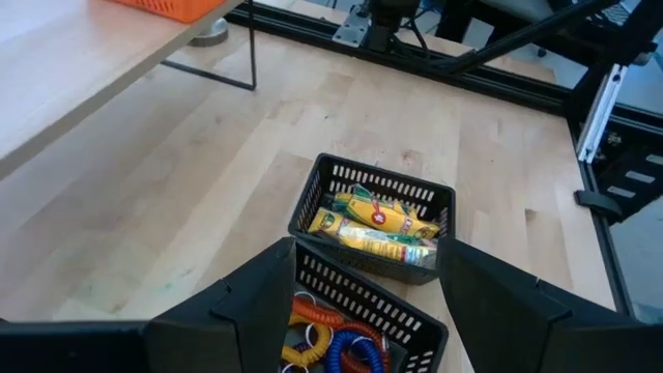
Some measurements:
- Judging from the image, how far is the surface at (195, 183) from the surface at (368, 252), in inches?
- 8.7 inches
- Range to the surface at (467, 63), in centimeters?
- 59.2 centimeters
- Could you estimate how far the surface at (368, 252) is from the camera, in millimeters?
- 308 millimeters
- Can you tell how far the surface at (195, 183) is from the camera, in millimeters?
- 392 millimeters
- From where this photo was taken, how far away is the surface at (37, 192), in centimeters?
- 35.7 centimeters
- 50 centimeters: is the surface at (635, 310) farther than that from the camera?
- nope
